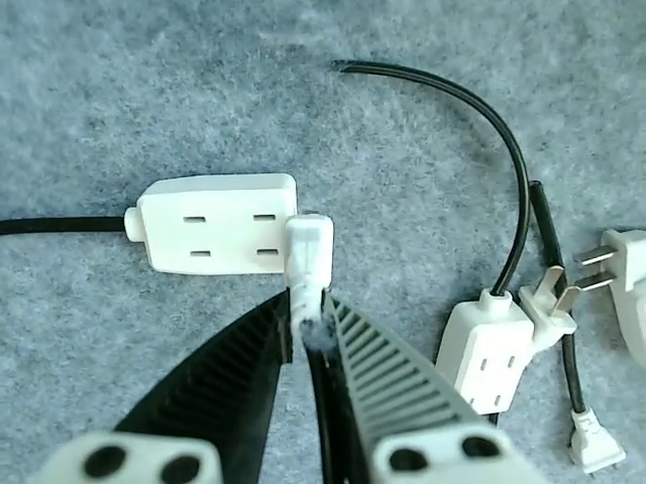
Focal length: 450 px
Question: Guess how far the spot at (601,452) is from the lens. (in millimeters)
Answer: 228

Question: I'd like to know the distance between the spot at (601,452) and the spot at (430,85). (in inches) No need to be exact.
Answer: 8

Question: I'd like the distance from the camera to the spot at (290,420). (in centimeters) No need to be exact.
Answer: 21

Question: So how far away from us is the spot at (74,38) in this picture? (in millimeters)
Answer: 135

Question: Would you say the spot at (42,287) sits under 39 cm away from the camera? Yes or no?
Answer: Yes

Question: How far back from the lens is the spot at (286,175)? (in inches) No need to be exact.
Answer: 6

